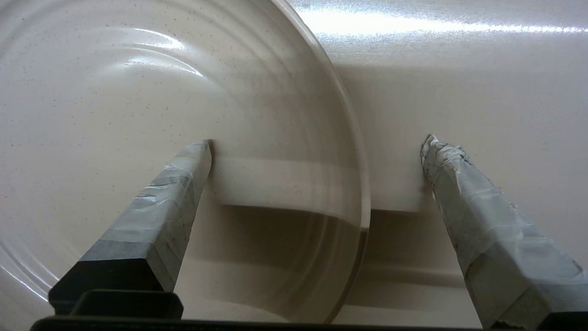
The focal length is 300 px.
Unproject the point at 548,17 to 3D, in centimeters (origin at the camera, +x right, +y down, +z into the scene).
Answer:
(9.1, -5.3, 10.4)

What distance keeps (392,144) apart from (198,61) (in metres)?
0.091

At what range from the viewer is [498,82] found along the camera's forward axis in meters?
0.112

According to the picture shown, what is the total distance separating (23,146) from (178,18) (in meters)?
0.095

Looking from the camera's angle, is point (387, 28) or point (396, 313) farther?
point (396, 313)

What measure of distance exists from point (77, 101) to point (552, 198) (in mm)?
214

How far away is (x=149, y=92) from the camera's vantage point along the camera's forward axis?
132mm

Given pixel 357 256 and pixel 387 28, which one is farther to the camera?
pixel 357 256

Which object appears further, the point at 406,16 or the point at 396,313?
the point at 396,313

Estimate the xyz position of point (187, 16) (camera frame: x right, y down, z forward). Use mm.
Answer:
(-45, -62, 121)

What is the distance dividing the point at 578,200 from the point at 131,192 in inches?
7.69

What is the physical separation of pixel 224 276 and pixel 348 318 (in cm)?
6.8

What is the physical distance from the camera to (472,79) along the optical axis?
114mm

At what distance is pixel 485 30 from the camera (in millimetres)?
109

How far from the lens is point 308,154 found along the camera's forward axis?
0.131m

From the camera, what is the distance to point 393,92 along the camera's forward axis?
0.393 ft

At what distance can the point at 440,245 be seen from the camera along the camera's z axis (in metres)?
0.134

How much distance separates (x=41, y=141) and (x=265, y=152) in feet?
0.348

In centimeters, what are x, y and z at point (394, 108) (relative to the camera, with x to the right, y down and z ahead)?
(4.1, -2.4, 12.1)

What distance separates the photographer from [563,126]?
0.369 ft

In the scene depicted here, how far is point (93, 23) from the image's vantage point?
0.410 feet
